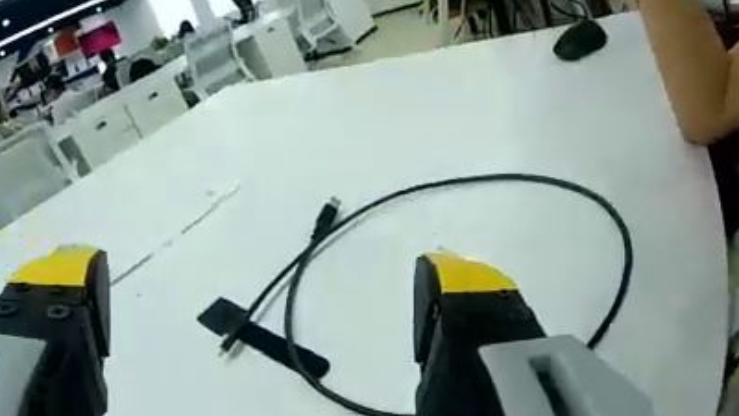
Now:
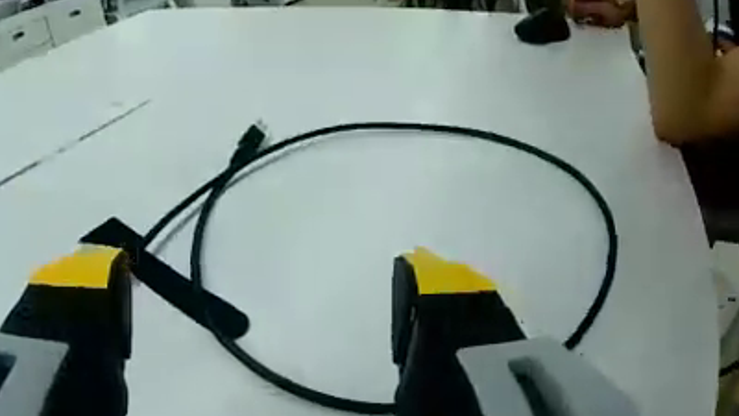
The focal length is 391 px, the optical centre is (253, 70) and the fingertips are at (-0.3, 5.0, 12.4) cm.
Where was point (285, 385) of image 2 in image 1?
[357, 409]
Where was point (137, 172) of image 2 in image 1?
[238, 256]
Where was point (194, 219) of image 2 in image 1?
[286, 289]
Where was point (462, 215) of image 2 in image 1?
[515, 253]
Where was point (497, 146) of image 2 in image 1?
[540, 183]
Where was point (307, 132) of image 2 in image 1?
[374, 200]
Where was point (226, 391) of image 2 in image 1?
out of view
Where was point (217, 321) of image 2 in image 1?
[306, 366]
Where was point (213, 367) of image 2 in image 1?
[302, 405]
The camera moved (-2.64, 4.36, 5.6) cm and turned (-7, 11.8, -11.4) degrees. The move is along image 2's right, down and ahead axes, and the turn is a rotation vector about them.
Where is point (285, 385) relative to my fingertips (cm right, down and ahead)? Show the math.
Match in image 1: (357, 409)
Lens distortion: too large to triangulate
Estimated depth ≈ 13.2 cm
Right of the camera ≈ 1.4 cm
Down from the camera ≈ 14.0 cm
From the fingertips = (right, down, depth) − fingertips = (1.4, 14.0, 13.2) − (-0.3, 5.0, 12.4) = (1.7, 9.0, 0.8) cm
Is that point where the fingertips would close? no
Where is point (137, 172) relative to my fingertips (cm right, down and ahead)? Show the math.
Match in image 1: (238, 256)
Lens distortion: too large to triangulate
Estimated depth ≈ 33.6 cm
Right of the camera ≈ -10.5 cm
Down from the camera ≈ 9.3 cm
From the fingertips = (right, down, depth) − fingertips = (-10.5, 9.3, 33.6) − (-0.3, 5.0, 12.4) = (-10.2, 4.3, 21.2) cm
Is that point where the fingertips would close? no
